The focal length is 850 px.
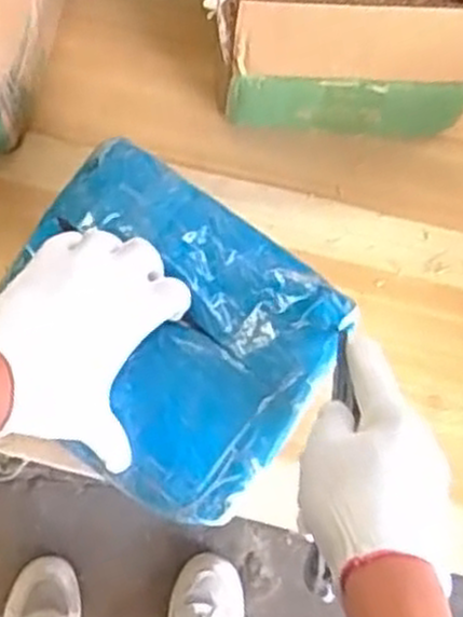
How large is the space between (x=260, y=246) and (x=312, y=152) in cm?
14.4

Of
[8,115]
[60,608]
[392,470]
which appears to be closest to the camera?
[392,470]

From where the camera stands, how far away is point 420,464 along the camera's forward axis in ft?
1.50

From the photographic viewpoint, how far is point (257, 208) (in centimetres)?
66.7

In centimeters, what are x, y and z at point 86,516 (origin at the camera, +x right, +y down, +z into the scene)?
(-21.9, 31.0, 129.4)

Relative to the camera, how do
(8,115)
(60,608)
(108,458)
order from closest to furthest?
(108,458) → (8,115) → (60,608)

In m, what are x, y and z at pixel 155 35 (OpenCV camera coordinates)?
(-0.063, -0.230, 0.693)

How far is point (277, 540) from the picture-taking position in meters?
1.30

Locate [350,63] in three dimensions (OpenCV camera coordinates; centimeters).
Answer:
(8.3, -17.1, 58.6)

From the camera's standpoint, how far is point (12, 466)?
1.28 meters

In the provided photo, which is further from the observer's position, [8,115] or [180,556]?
[180,556]

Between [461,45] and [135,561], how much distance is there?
0.94m

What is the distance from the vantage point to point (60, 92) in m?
0.68

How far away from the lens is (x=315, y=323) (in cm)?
56.1

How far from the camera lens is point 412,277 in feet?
2.19

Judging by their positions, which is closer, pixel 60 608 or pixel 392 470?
pixel 392 470

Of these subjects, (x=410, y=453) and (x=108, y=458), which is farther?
(x=108, y=458)

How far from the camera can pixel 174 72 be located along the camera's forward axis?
683mm

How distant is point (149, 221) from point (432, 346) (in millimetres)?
239

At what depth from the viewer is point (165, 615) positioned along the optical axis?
1.21 m

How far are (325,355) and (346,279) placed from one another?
114mm

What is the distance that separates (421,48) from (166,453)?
316mm

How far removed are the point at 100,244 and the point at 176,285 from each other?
0.05 metres
